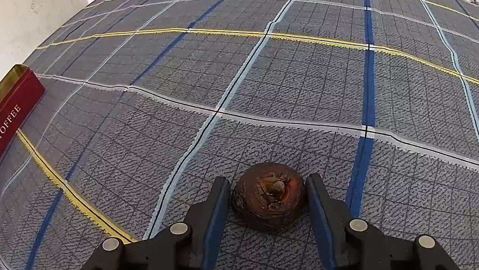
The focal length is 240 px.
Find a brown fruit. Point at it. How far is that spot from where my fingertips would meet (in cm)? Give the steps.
Where the fingertips would meet: pixel (268, 187), depth ≈ 12.9 cm
Brown fruit: pixel (268, 195), depth ≈ 10.8 cm
Ahead = object depth − fingertip depth = 10.8 − 12.9 = -2.1 cm
Right of the fingertips ≈ 0.0 cm
Down from the fingertips ≈ -0.2 cm
Distance = √(ahead² + right² + down²) = √((-2.1)² + 0.0² + (-0.2)²) = 2.1 cm
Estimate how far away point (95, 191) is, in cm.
13.2
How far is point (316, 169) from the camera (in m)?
0.132
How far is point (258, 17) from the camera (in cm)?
26.3
